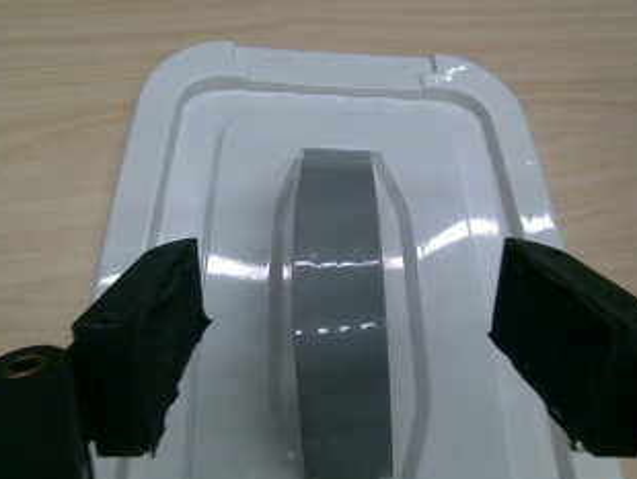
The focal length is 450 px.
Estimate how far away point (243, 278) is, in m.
0.163
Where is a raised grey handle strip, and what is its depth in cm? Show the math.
Position in the image: (340, 309)
Edge pixels: (292, 324), (385, 319)
Apparent size = √((385 − 292)² + (324 − 319)²) = 93 px
Real size ≈ 2.5 cm
Depth = focal length × real size / apparent size = 450 × 2.5 / 93 = 12.1 cm
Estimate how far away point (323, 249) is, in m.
0.126
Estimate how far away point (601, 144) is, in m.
0.207
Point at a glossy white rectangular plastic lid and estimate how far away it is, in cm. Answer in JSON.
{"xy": [329, 206], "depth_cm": 13.5}
